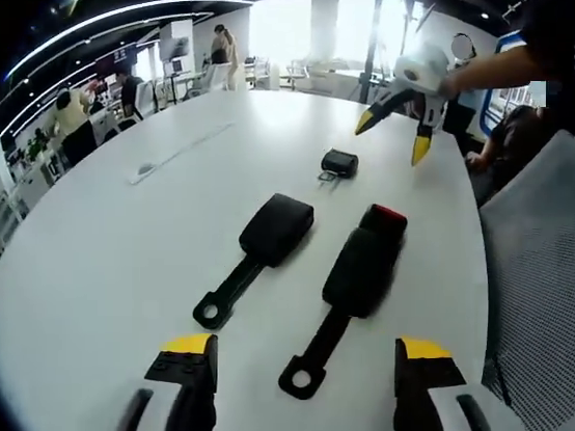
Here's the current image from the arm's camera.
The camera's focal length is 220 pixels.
From the camera, how far is pixel (294, 350)? Answer: 142 millimeters
depth from camera for pixel (269, 49) Answer: 3349 millimeters
Please compare pixel (127, 314) and pixel (139, 261) and say which is nearer to the camera. Answer: pixel (127, 314)
Report the depth value at pixel (372, 300). Answer: 159 millimeters
If you measured from the camera, would pixel (345, 47) or pixel (391, 116) be closer? Answer: pixel (391, 116)
what's the real distance pixel (127, 314) to pixel (269, 49) Answer: 4606 millimeters
